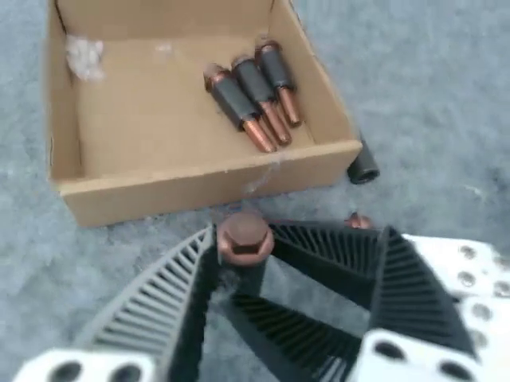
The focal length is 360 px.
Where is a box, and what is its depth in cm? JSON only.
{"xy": [198, 187], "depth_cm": 17.7}
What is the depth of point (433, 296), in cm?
8.6
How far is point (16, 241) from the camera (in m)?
0.18
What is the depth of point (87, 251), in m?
0.18
